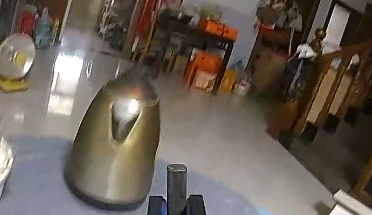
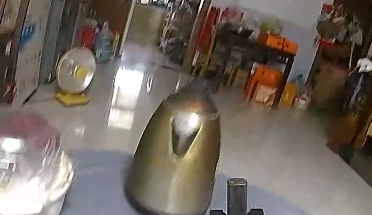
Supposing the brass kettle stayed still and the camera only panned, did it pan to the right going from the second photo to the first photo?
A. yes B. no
A. yes
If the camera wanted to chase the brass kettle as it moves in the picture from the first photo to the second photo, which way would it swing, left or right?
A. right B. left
A. right
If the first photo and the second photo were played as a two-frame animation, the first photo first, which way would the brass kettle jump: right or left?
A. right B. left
A. right
